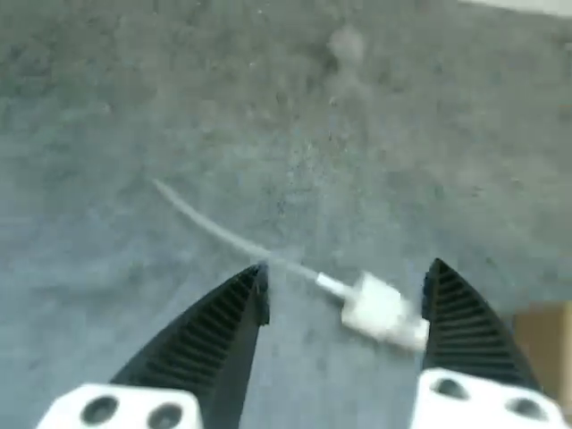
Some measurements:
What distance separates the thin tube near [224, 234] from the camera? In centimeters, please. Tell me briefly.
In camera coordinates, the thin tube near [224, 234] has a depth of 18.3 cm.
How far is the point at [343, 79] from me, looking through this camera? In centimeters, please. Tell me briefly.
The estimated depth of the point at [343, 79] from the camera is 21.5 cm.
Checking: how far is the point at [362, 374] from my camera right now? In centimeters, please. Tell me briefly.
The estimated depth of the point at [362, 374] from the camera is 16.7 cm.
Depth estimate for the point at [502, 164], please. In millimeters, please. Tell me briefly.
The point at [502, 164] has a depth from the camera of 205 mm.
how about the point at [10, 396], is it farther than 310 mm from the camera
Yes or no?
No
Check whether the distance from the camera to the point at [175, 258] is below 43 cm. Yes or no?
Yes
